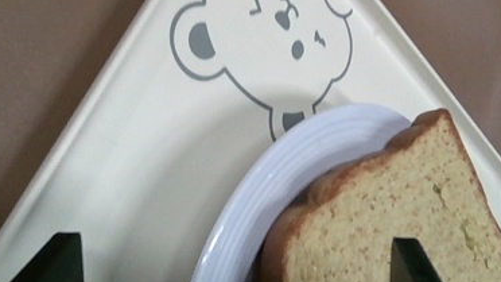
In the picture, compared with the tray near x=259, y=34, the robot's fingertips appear lower.
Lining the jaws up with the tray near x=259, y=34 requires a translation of 0.4 centimeters to the right and 7.0 centimeters up.
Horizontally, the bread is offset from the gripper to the right.
